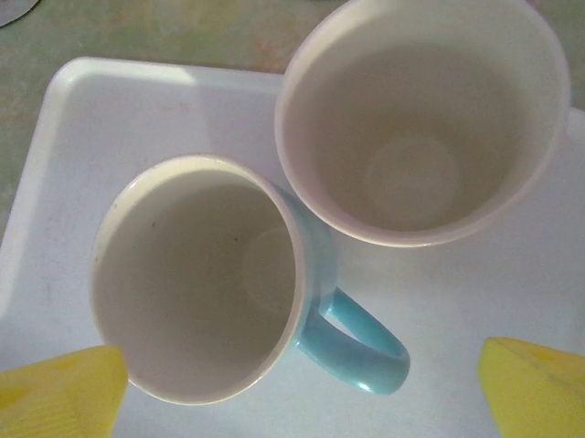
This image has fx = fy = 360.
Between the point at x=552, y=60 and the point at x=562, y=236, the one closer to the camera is the point at x=552, y=60.
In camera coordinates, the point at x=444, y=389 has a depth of 7.1 inches.
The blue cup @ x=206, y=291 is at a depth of 7.1 inches.
